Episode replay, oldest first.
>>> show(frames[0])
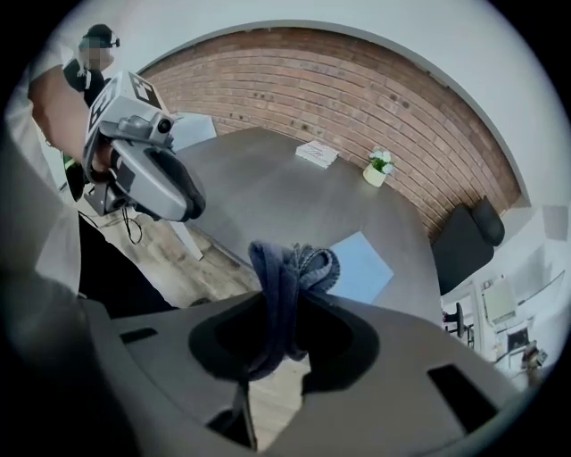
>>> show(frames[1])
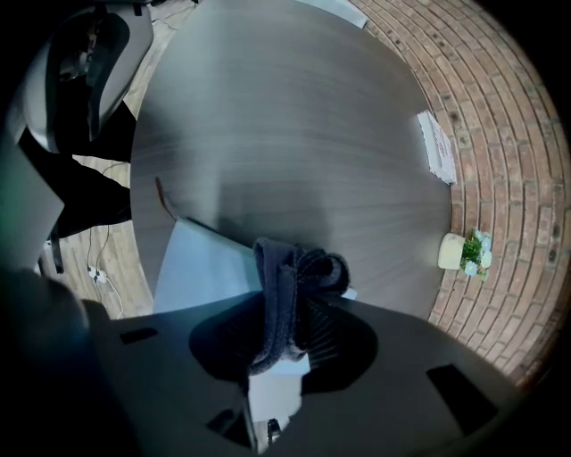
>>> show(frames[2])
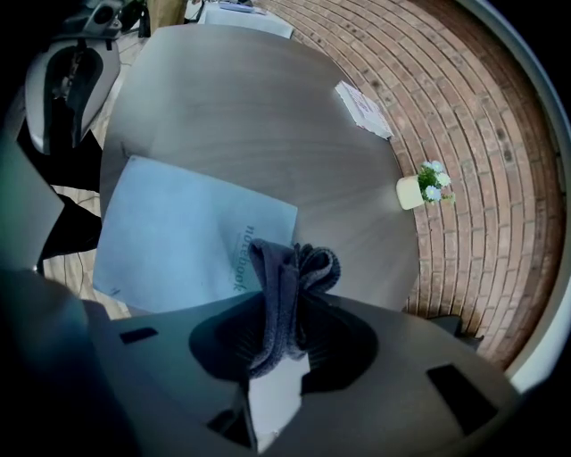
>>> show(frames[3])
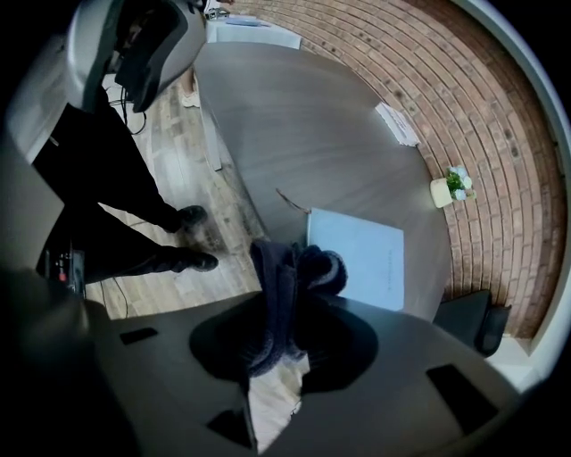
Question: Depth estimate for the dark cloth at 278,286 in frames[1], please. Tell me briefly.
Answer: It's 9.2 centimetres away.

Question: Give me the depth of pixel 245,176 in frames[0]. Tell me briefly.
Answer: I'd say 41.4 centimetres.

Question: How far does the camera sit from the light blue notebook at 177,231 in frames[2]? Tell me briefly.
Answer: Estimated at 11.1 centimetres.

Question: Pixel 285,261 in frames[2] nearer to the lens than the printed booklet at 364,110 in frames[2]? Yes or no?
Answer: yes

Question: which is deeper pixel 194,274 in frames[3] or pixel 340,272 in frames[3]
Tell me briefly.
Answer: Farther: pixel 194,274 in frames[3]

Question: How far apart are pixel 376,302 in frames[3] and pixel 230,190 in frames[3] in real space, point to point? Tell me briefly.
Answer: Roughly 97.0 centimetres in a straight line.

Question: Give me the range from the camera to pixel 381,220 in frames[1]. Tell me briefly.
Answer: Close to 16.9 centimetres.

